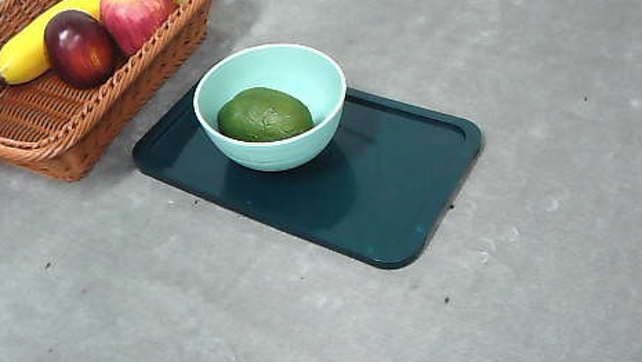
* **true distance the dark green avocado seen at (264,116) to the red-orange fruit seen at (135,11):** 181 mm
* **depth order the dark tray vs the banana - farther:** The banana
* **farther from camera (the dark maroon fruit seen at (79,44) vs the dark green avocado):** The dark maroon fruit
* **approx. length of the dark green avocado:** 76 mm
